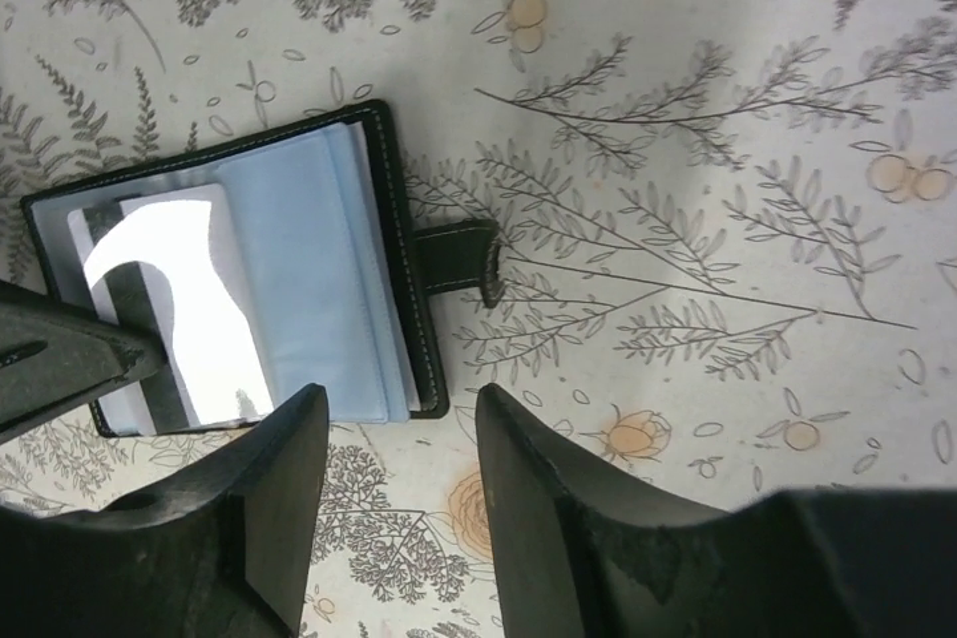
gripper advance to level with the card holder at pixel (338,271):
51 millimetres.
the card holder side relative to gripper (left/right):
Left.
